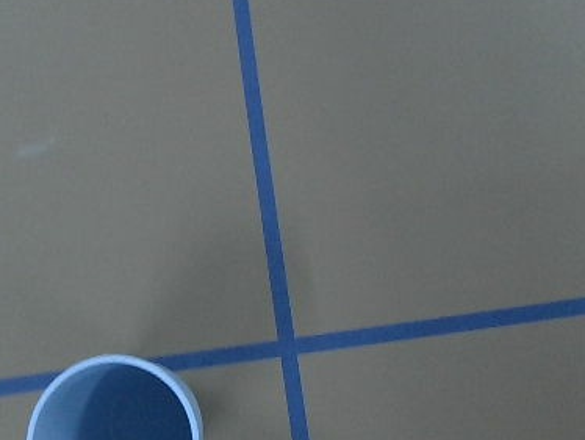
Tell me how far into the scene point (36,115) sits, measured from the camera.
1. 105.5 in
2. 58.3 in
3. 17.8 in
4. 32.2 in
3
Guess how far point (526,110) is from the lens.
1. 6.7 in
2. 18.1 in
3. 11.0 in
2
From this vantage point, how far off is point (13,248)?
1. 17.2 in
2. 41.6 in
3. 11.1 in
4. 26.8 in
1
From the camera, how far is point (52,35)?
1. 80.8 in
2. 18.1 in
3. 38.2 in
2
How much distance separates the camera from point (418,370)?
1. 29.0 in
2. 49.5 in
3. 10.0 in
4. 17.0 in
4
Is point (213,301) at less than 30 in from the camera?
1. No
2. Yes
2
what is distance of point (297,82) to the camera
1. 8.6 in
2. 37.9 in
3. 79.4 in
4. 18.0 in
4
